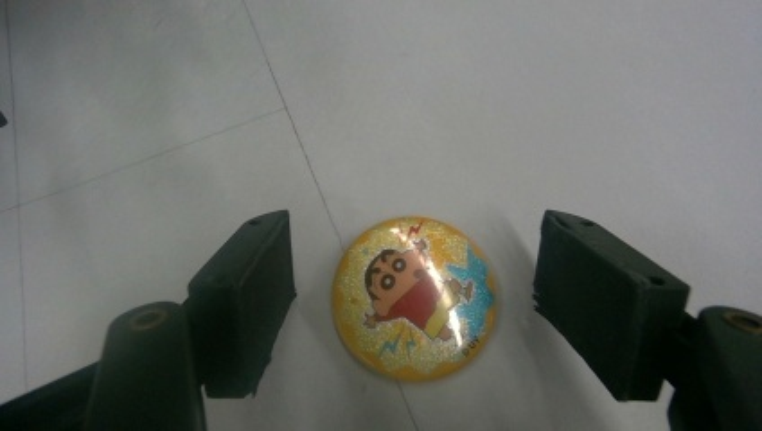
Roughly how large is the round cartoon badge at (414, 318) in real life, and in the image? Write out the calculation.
Actual size ~ 4.2 cm
Opposite edges: (414, 218), (414, 379)
Apparent size = 379 - 218 = 161 px
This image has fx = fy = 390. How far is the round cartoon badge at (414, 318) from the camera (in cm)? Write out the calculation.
Depth = focal length * actual size / apparent size = 390 * 4.2 / 161 = 10.2 cm
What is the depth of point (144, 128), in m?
0.135
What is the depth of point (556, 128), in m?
0.127
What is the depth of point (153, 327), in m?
0.058
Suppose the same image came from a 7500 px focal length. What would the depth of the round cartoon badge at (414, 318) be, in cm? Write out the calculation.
Depth = focal length * actual size / apparent size = 7500 * 4.2 / 161 = 195.7 cm
